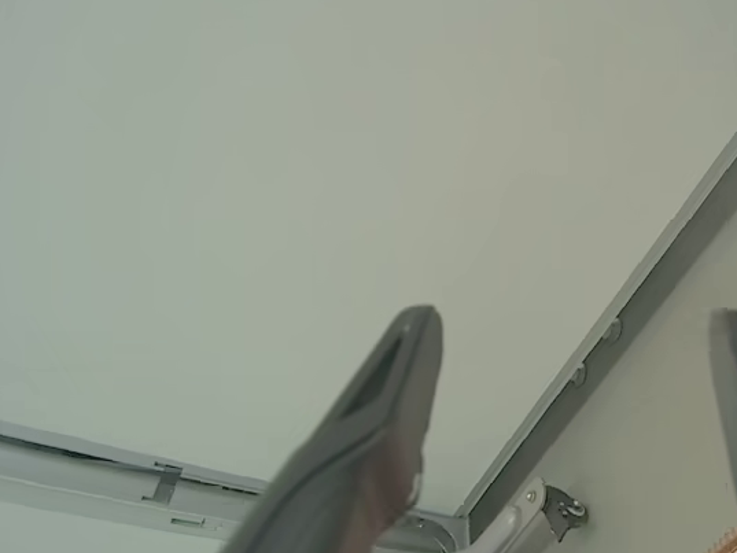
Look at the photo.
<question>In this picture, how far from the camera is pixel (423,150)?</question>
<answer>709 mm</answer>
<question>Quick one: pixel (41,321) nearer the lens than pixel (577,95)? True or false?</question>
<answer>false</answer>
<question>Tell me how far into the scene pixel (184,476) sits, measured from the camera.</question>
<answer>994 mm</answer>
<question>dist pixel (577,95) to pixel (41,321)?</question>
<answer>635 mm</answer>
